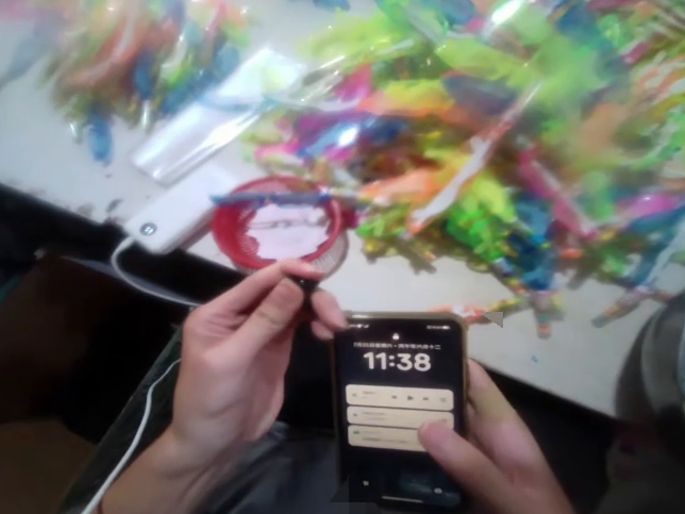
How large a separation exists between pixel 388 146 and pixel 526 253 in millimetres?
197

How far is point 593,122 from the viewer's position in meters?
0.313

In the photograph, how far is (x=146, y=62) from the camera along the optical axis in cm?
44.0

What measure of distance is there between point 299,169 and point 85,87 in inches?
13.63

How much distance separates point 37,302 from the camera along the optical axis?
2.120ft

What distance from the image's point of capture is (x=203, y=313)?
0.189 metres

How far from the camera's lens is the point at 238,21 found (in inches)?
19.10

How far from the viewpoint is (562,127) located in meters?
0.305

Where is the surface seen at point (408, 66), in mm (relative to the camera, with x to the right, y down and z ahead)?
(62, -240, 317)

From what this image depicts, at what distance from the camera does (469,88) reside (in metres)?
0.280

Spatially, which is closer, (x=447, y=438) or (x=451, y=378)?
(x=447, y=438)

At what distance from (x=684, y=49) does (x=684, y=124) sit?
12.4 centimetres

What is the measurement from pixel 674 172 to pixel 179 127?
23.45 inches

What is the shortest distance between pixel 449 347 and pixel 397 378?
41 mm

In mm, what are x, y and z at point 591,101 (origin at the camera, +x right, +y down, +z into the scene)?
(222, -187, 313)

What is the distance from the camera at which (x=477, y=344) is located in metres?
0.354

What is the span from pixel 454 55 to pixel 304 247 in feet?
0.886

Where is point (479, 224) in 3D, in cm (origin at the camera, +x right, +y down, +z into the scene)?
(13.0, -4.3, 33.1)

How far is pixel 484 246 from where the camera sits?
34.5cm
